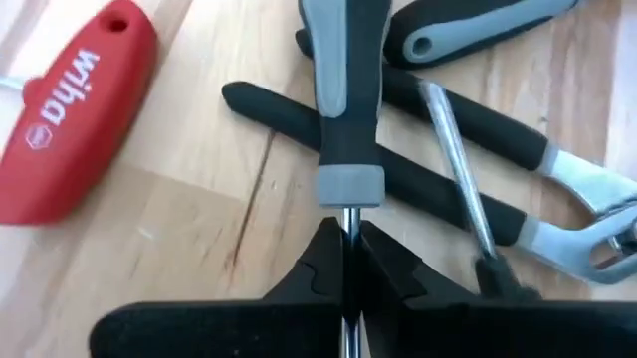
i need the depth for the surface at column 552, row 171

around 12.0 centimetres

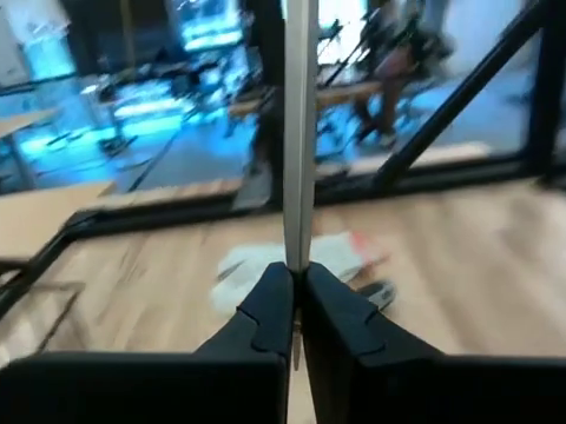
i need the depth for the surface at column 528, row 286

around 37.6 centimetres

